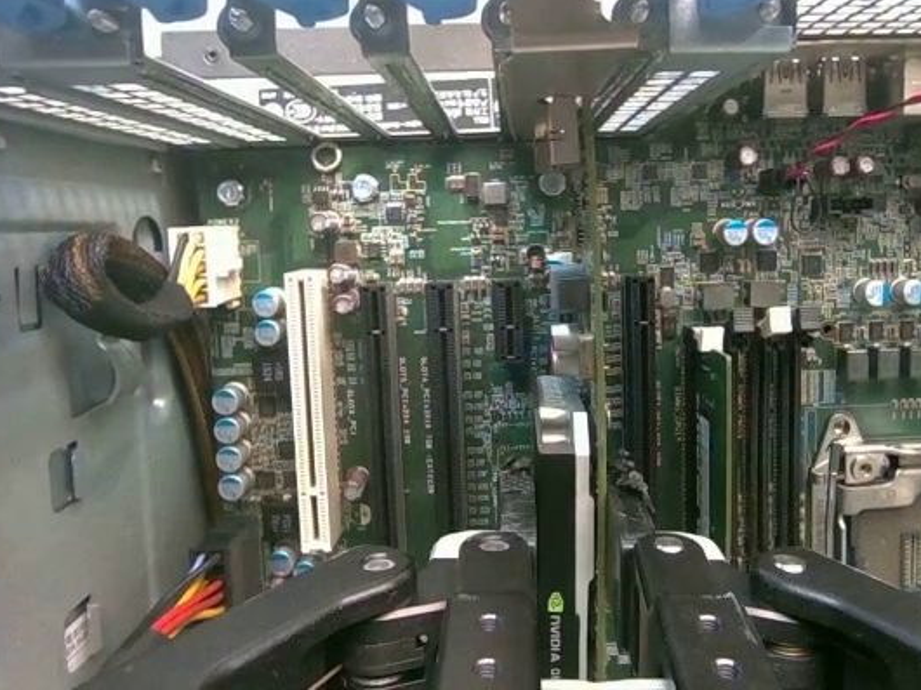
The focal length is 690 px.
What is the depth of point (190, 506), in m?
0.211
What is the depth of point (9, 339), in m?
0.142
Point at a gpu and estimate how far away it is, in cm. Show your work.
Location: (562, 480)
Endpoints: (535, 527), (592, 525)
Size in pixels = sqrt((592 - 535)^2 + (527 - 525)^2) = 57 px
True size ≈ 1.2 cm
Depth = focal length * true size / size in pixels = 690 * 1.2 / 57 = 14.5 cm
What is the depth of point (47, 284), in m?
0.151
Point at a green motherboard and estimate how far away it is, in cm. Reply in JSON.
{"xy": [470, 258], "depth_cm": 21.6}
